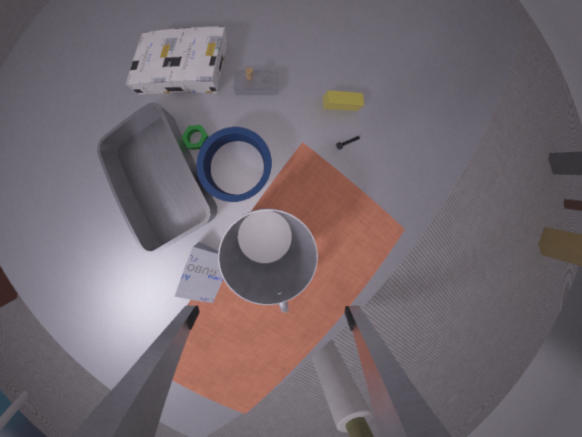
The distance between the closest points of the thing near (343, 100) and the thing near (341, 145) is 42 millimeters.
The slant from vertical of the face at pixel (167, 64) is 90°.
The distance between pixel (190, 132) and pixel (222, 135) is 66 millimeters.
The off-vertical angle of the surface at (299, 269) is 4°.
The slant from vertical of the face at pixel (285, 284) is 4°.
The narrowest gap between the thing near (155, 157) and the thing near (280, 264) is 32 millimeters.
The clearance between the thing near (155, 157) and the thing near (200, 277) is 17 millimeters.
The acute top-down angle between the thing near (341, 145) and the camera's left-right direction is 26°.
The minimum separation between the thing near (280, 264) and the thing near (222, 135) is 16 millimeters.
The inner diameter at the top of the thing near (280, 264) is 95 millimeters.
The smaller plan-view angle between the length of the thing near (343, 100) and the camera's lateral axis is 3°.
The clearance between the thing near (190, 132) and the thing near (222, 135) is 11 millimeters.
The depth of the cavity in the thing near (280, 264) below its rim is 113 millimeters.
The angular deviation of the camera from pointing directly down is 10°.
